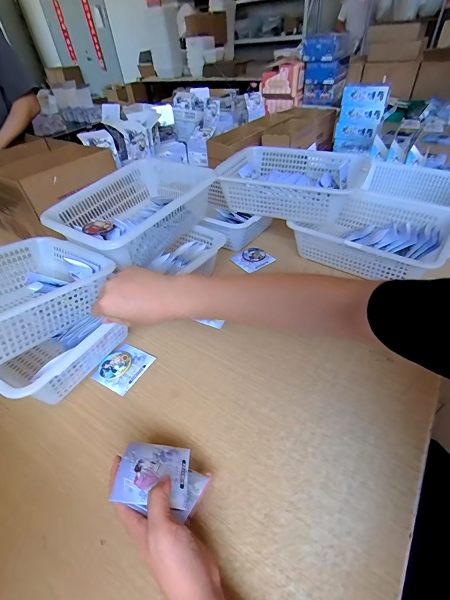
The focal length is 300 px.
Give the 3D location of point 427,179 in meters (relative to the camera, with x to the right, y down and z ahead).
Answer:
(0.663, -0.394, 0.999)

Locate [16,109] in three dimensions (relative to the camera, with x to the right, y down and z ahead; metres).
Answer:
(-0.758, -0.690, 1.097)

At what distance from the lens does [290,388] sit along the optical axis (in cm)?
51.5

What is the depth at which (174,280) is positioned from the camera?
416 millimetres

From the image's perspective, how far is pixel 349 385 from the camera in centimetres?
51.5

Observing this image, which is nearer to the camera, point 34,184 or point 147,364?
point 147,364

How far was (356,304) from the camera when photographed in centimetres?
38.9

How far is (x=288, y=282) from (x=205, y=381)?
238 mm

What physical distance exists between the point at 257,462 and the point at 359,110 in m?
1.31

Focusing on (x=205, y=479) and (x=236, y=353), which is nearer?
(x=205, y=479)

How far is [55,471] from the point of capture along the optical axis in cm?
43.9

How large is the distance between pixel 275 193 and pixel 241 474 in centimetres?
55.1

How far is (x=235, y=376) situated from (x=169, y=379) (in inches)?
4.65

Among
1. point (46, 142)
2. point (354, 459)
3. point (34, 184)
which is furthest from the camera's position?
point (46, 142)

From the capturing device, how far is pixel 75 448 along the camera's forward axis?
46.1 cm

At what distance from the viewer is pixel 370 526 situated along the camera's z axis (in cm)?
37.0

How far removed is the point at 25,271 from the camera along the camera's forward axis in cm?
62.4

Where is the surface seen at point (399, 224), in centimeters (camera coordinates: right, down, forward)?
(47.1, -20.4, 81.9)

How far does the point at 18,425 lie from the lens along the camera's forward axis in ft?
1.63

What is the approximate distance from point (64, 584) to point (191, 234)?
645 mm

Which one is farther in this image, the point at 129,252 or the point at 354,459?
the point at 129,252

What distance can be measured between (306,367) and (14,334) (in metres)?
0.48

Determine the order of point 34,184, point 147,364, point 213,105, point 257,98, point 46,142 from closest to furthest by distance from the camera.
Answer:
point 147,364
point 34,184
point 46,142
point 213,105
point 257,98
